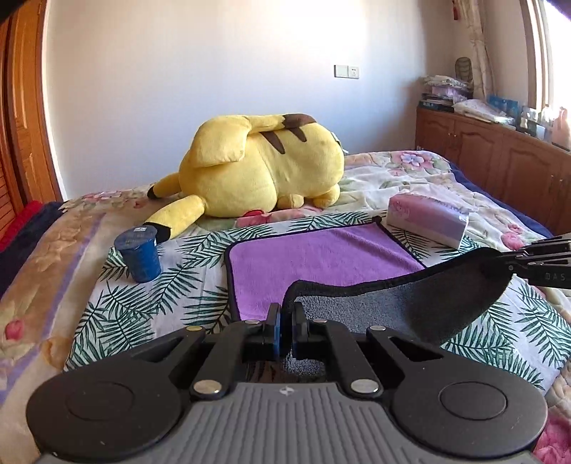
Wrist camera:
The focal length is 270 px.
In this picture, how far from the camera is the spot at (176, 325) (m)? Digits only.
Answer:
0.278
How far would I have to move to get from the spot at (448, 141) to the spot at (245, 329) in a straight line (m)? Digits only.
Answer:
1.782
Which of the spot at (339, 127) and the spot at (399, 231) is at the front, depth-wise?
Answer:
spot at (399, 231)
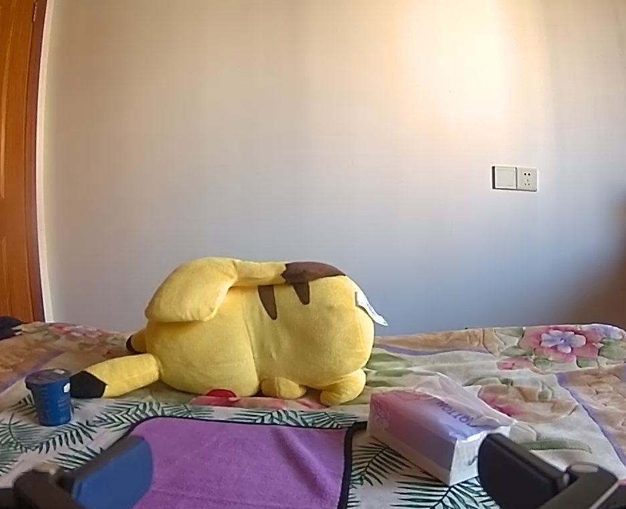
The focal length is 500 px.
In this picture, how far from the camera is the spot at (299, 299) (m)? Digits only.
Answer:
0.771
How far would I have to move to get from the spot at (118, 334) to the spot at (249, 206) in a straight line (m)? Digits only.
Answer:
0.823
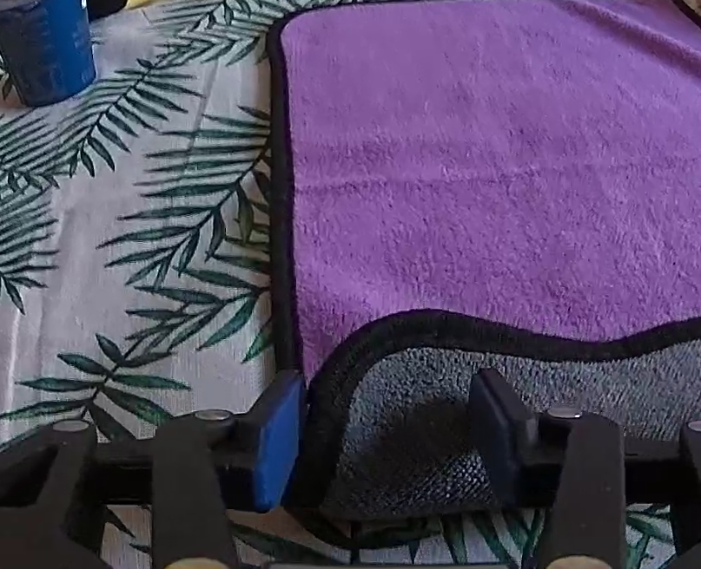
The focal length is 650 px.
In this picture, how far from the camera is the spot at (310, 264) (m)? Digits only.
Answer:
0.217
How far would I have to move to get from the spot at (40, 338) to the spot at (419, 114) in a straight line (m)? Digits only.
Answer:
0.185
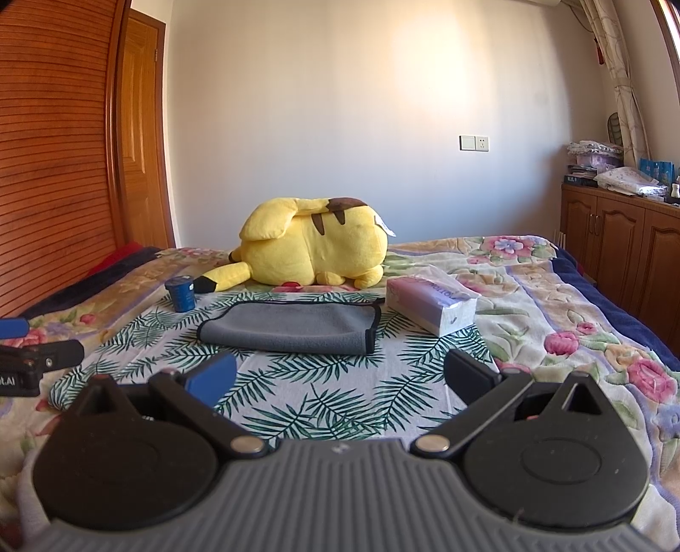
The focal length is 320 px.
In this picture, how far from the camera is the spot at (257, 46) (m)? Digits only.
Answer:
1.470
How far would I have to move to get from the spot at (239, 242) to the spot at (320, 70) in a straight line (m)? Digits only.
Answer:
1.145
